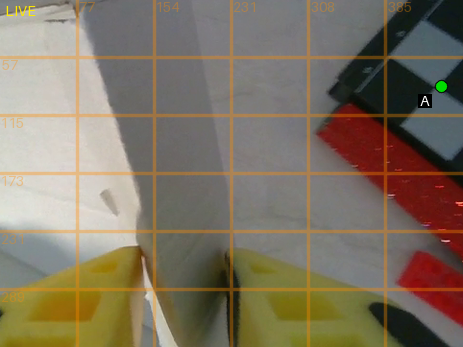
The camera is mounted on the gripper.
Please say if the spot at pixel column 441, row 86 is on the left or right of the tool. right
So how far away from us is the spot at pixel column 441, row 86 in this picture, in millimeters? 283 millimeters
